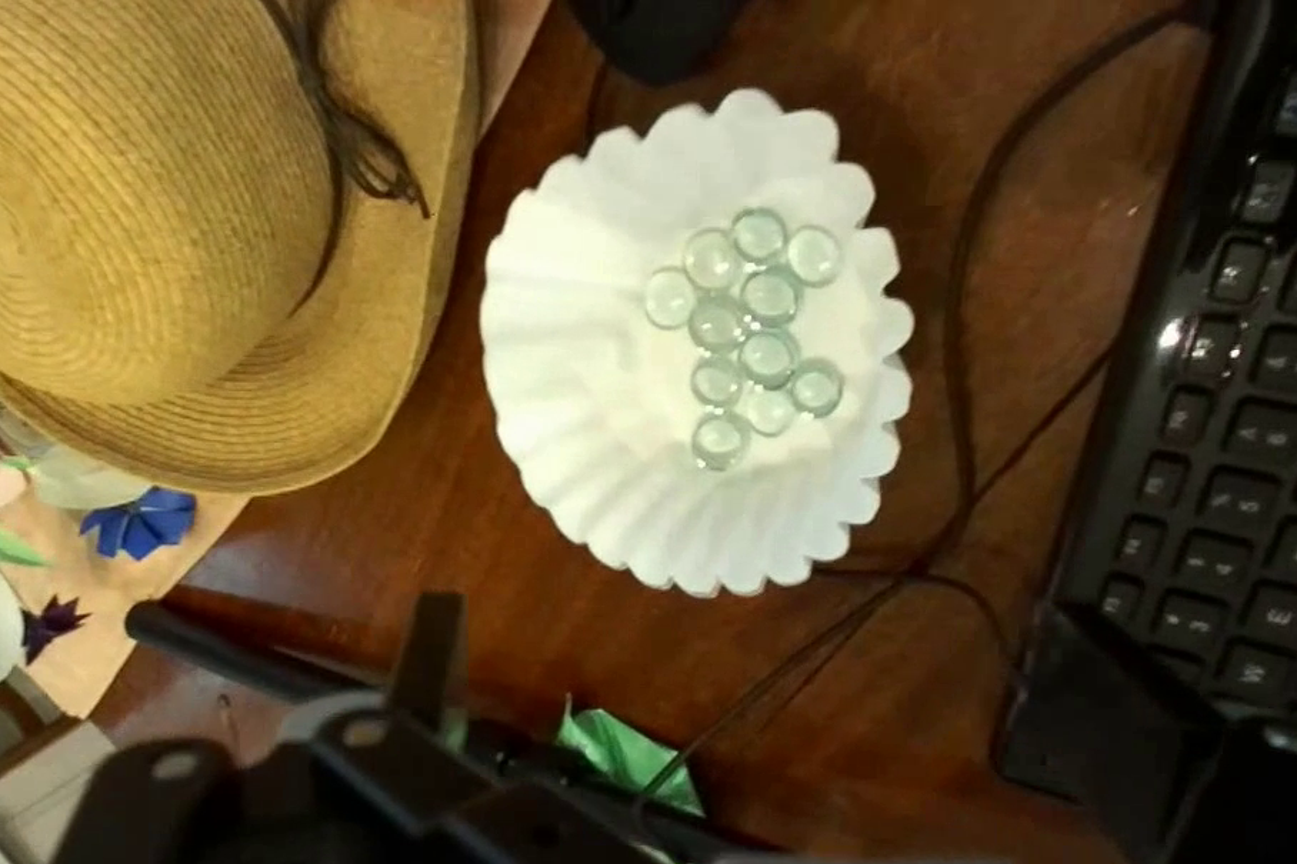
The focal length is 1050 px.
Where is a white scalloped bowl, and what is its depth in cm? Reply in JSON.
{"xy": [582, 429], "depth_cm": 36.8}
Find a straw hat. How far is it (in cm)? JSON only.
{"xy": [80, 214], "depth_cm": 32.1}
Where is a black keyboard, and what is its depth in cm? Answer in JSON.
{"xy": [1294, 471], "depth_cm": 26.3}
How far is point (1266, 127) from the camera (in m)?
0.240
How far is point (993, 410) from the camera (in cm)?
32.1
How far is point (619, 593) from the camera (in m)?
0.435
